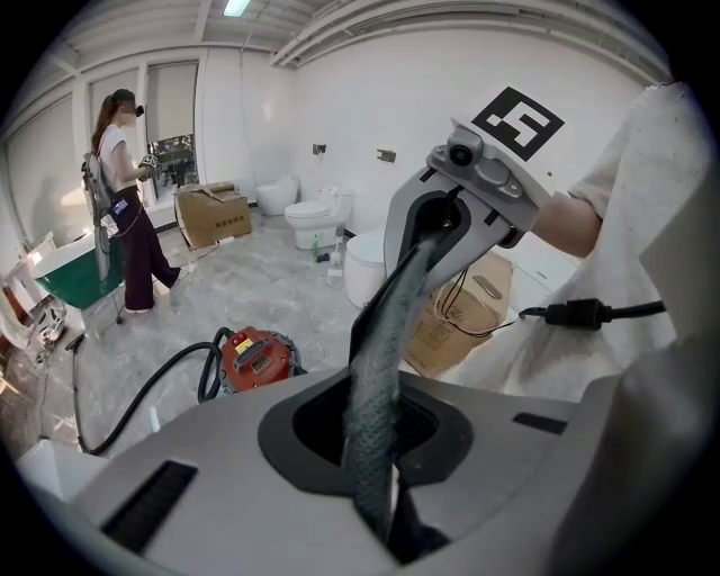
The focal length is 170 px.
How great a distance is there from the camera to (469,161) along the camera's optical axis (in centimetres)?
8.9

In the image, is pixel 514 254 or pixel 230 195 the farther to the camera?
pixel 230 195

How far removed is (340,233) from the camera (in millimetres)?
1586

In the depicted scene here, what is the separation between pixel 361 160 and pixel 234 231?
1730mm

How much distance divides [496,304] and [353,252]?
80.5 cm

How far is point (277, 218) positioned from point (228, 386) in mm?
2542

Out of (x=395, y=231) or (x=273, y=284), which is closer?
(x=395, y=231)

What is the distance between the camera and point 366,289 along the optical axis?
3.800 feet

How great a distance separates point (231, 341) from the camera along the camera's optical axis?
20.32 inches

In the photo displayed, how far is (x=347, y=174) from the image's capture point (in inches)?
74.44

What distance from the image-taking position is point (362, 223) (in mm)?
2043

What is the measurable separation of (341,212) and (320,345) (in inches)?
56.42

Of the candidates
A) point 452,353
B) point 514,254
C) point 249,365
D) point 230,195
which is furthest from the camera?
point 230,195

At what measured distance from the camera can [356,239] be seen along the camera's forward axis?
1.162 m

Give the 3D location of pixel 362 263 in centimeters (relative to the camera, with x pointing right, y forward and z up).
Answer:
(2.7, 102.4, 12.9)

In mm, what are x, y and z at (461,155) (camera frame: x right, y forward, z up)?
(72, 90, 90)

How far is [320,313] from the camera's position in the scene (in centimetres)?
123.5
